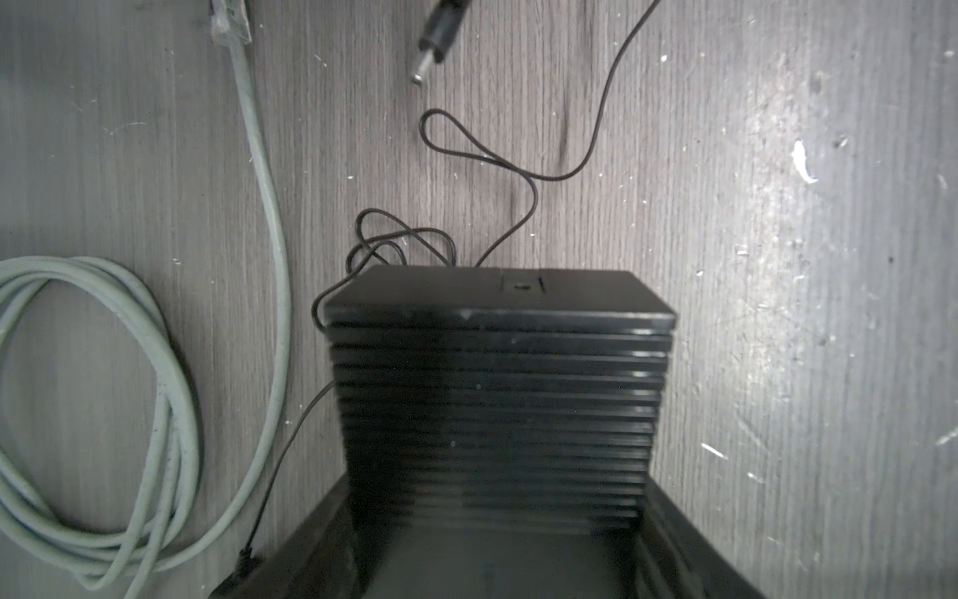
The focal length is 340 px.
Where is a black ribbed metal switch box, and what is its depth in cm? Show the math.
Pixel: (500, 373)
Endpoints: (338, 394), (659, 403)
Span in the image = √((659 - 338)² + (403 - 394)²) = 321 px
Real span ≈ 6.4 cm
Distance from the camera = focal length · real span / span in the image = 340 · 6.4 / 321 = 6.8 cm
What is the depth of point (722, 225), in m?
0.137
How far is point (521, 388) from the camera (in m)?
0.066
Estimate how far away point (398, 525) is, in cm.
7.7
